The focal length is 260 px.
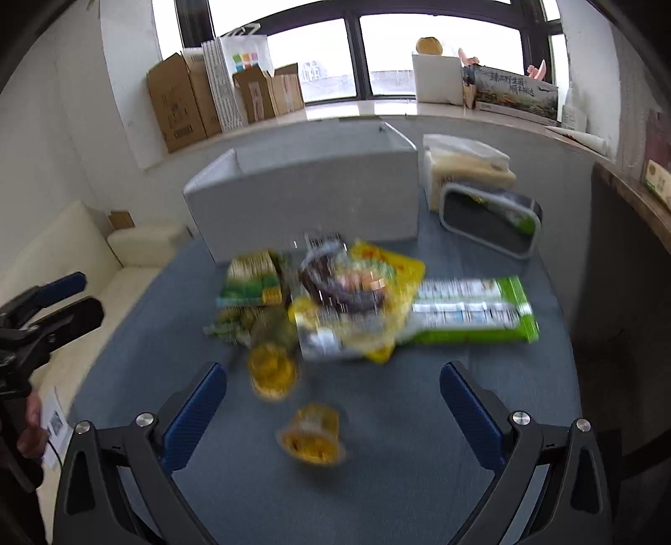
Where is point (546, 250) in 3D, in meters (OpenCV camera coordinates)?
(0.556, -0.102, 0.487)

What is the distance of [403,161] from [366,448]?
274mm

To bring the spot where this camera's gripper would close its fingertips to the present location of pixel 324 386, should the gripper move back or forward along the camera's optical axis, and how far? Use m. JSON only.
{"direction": "forward", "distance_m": 0.069}

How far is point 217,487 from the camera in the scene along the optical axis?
141 mm

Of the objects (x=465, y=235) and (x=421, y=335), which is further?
(x=465, y=235)

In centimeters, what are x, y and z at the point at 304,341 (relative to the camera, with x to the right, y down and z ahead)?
(-2.0, 3.9, 18.9)

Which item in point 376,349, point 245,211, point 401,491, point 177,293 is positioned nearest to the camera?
point 401,491

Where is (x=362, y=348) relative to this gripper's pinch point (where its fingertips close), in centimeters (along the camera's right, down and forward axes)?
(2.1, 0.5, 4.9)

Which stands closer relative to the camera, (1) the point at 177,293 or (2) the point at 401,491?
(2) the point at 401,491

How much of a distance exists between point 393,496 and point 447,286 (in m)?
0.19

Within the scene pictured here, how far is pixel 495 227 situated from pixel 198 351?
37.0 centimetres

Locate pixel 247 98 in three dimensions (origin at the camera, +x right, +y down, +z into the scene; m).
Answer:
(-0.295, -0.673, 0.687)

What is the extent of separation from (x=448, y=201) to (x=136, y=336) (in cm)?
44.9

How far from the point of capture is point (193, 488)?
13.9 centimetres

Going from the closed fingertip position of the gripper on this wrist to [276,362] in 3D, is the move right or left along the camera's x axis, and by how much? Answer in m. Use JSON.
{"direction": "left", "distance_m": 0.044}

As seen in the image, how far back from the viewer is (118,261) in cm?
99.5

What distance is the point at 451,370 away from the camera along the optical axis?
0.10 metres

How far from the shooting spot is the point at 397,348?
0.697ft

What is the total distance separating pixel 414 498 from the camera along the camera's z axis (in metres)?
0.12

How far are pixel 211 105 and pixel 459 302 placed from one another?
3.280ft

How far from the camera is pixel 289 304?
8.53 inches

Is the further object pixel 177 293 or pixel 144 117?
pixel 144 117

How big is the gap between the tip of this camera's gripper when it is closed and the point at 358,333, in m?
0.06

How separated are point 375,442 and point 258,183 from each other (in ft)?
0.91

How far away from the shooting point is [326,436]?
0.14 metres

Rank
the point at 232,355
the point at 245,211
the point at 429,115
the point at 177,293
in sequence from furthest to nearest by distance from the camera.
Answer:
1. the point at 429,115
2. the point at 177,293
3. the point at 245,211
4. the point at 232,355

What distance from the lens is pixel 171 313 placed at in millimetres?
290
